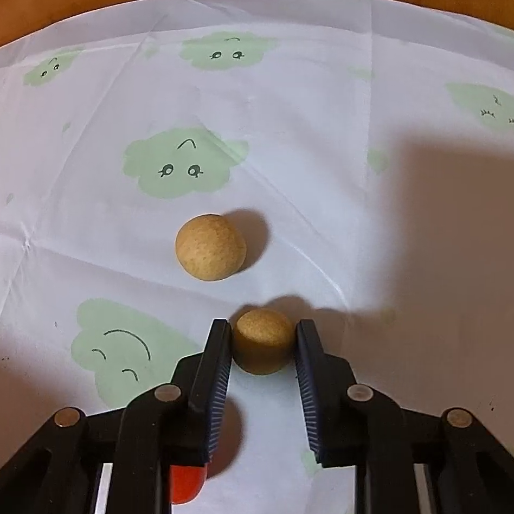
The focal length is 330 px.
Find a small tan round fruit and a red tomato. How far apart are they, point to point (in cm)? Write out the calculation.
Small tan round fruit: at (210, 247), depth ≈ 12.0 cm
Red tomato: at (186, 480), depth ≈ 8.8 cm
Offset across the image ≈ 7.7 cm
Depth offset = 12.0 - 8.8 = 3.2 cm
Distance = sqrt(offset across the image^2 + depth offset^2) = sqrt(7.7^2 + 3.2^2) = 8.3 cm
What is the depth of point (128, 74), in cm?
19.6
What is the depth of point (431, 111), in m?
0.16
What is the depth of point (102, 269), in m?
0.14
